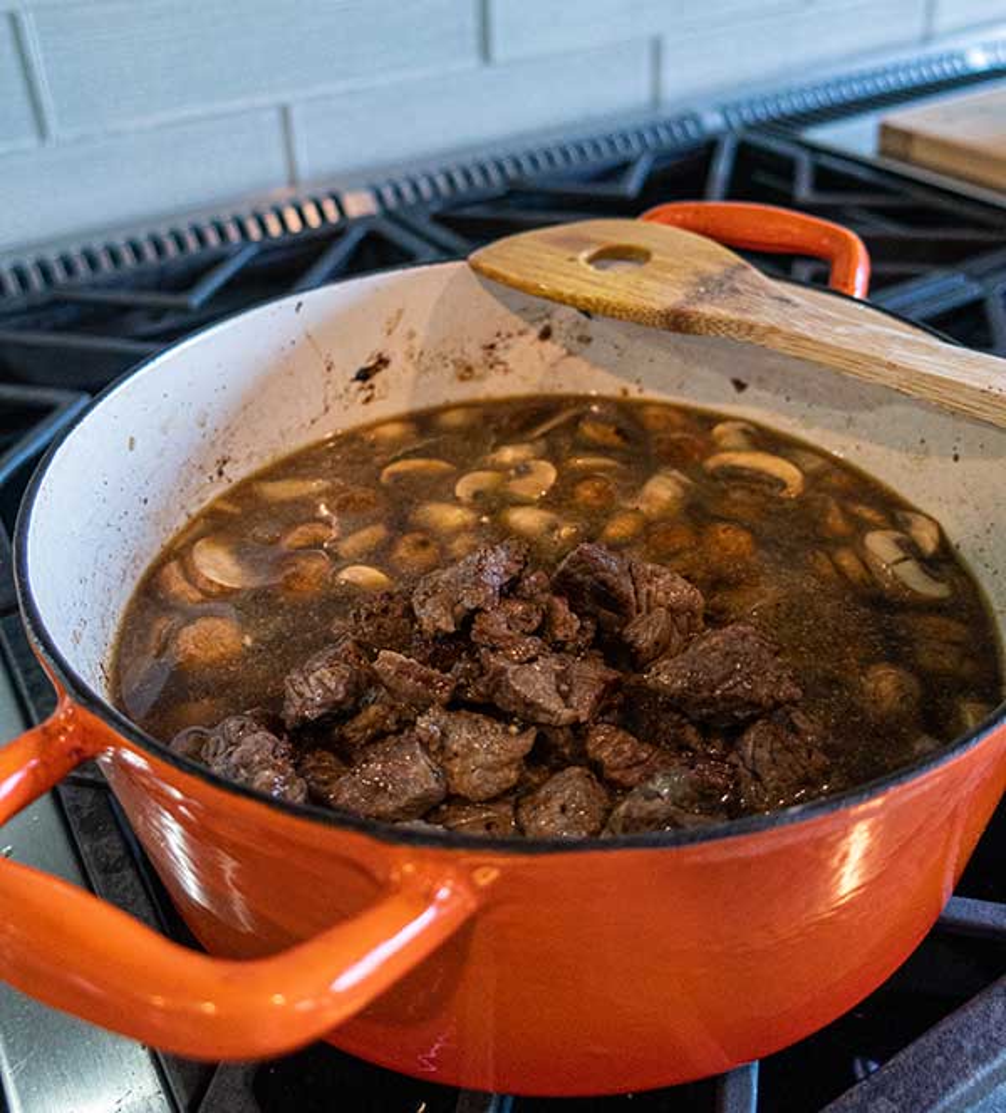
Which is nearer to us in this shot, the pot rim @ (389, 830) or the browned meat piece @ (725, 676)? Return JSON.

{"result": "pot rim"}

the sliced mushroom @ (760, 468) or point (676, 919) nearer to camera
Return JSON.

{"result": "point (676, 919)"}

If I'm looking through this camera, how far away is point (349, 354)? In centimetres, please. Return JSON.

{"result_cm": 66.3}

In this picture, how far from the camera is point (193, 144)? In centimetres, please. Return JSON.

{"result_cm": 84.2}

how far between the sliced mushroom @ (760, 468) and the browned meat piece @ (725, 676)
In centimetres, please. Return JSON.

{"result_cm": 15.4}

